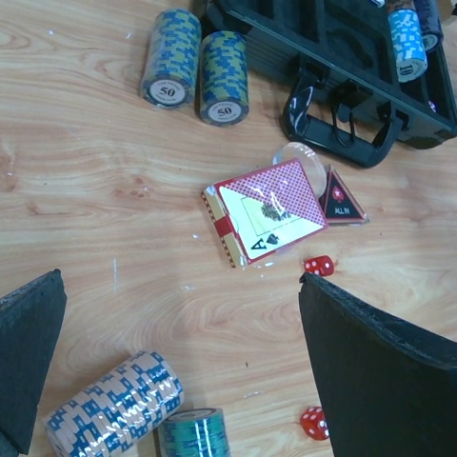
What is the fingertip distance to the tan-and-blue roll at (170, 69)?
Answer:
199 mm
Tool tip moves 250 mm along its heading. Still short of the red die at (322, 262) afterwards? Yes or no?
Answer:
No
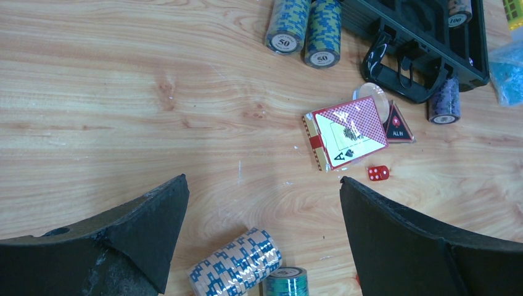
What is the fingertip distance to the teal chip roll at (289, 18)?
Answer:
193 mm
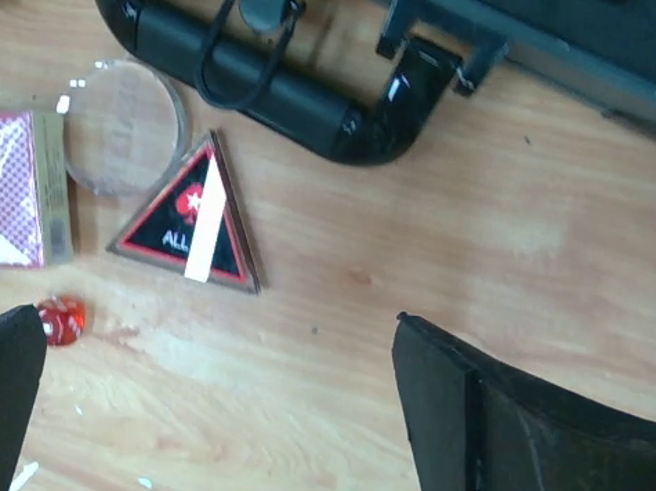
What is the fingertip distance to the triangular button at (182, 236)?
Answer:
103 mm
